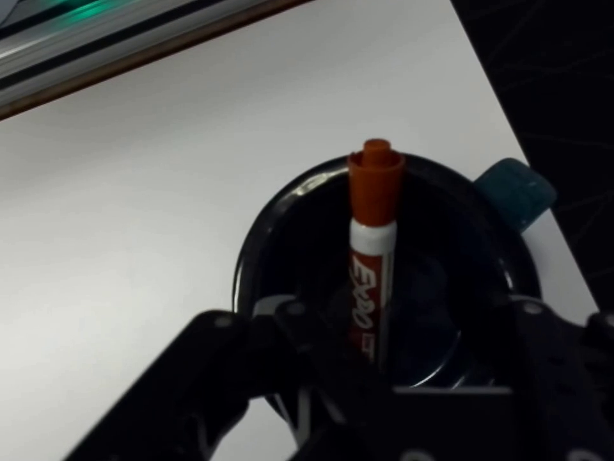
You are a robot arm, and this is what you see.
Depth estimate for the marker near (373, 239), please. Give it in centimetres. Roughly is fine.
About 17 centimetres
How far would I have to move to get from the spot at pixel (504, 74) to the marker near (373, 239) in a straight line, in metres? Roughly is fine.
About 1.05 metres
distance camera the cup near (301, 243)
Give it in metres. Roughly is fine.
About 0.19 metres
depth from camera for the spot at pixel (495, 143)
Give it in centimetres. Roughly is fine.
About 26 centimetres
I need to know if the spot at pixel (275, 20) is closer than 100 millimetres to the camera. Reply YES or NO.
NO
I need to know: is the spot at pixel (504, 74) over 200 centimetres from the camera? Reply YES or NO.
NO
